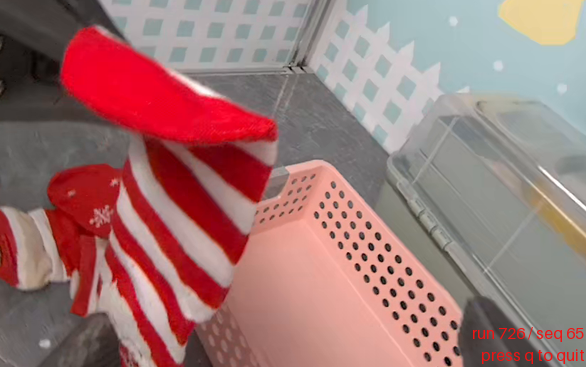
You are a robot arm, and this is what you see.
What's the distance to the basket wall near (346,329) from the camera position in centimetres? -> about 53.5 cm
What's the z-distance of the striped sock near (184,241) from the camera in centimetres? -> about 17.5 cm
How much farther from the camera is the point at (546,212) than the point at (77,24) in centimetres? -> about 28.5 cm
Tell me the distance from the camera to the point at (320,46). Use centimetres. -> about 96.2 cm
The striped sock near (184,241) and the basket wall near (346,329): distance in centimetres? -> about 39.0 cm
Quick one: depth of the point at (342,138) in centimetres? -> about 80.1 cm
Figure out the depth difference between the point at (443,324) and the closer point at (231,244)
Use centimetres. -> about 34.3 cm
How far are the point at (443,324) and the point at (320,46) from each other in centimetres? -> about 60.2 cm
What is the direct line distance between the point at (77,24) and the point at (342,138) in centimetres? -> about 65.0 cm
